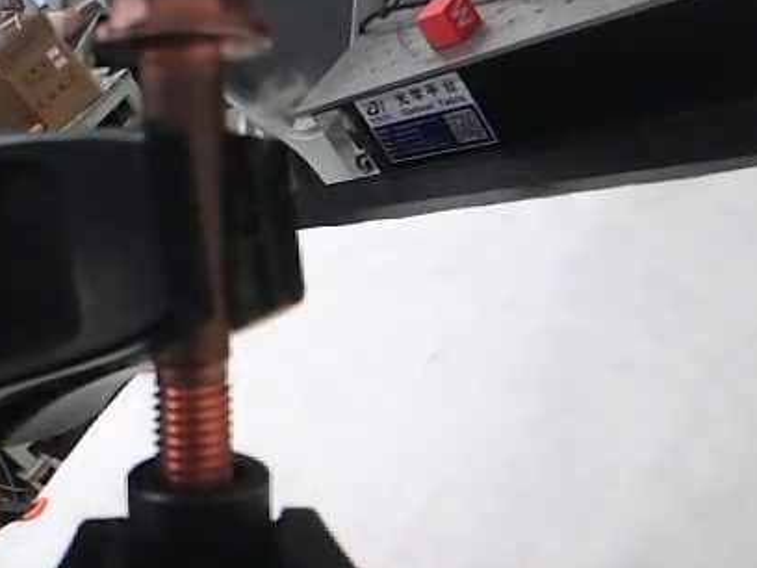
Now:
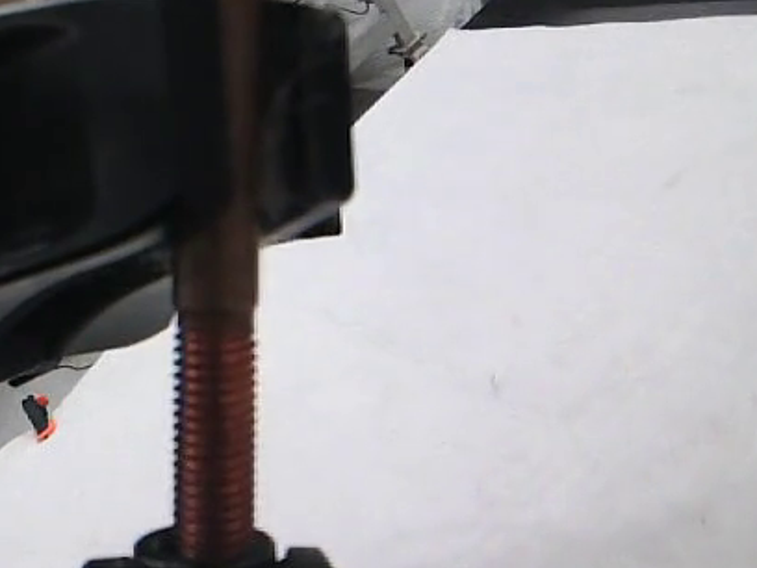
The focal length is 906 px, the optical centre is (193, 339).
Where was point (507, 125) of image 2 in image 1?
[305, 316]
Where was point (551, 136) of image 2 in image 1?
[342, 323]
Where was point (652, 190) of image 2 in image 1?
[425, 363]
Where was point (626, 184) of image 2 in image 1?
[404, 360]
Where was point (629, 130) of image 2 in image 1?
[402, 312]
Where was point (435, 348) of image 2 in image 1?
hidden
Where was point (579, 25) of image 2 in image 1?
[356, 223]
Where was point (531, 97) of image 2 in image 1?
[323, 289]
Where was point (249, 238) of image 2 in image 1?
moved
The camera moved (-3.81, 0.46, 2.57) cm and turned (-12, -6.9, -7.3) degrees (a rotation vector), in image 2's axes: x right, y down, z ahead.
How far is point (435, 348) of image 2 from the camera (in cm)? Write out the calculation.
Match in image 1: hidden, so can't triangulate
Depth ~ 48.6 cm
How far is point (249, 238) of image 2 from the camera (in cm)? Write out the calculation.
Match in image 1: it moved, so can't triangulate
Depth ~ 10.1 cm
